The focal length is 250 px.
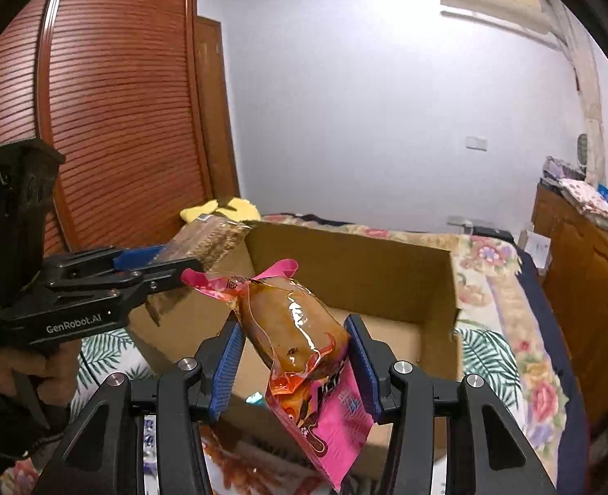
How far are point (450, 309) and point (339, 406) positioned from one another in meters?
0.164

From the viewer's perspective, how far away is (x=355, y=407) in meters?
0.094

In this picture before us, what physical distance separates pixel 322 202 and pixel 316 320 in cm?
198.7

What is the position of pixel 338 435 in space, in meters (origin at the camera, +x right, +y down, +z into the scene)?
(0.015, 0.077, 0.082)

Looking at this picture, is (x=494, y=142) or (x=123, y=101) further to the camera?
(x=494, y=142)

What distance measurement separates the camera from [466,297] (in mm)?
723

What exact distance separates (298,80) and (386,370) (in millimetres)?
2003

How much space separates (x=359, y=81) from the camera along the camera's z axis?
1470mm

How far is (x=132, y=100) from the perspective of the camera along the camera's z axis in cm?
64.1

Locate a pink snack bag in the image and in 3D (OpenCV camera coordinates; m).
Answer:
(297, 340), at (-0.002, 0.036, 0.094)

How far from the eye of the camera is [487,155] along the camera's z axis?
137.0cm

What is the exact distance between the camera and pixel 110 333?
0.320 meters

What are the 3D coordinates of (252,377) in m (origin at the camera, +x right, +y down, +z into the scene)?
(-0.058, 0.149, 0.260)

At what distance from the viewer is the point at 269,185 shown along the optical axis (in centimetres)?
213.8

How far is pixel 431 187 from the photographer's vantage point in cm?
165.9

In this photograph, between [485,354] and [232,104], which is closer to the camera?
[485,354]

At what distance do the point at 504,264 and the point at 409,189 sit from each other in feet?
3.351

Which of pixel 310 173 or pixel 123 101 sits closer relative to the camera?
pixel 123 101
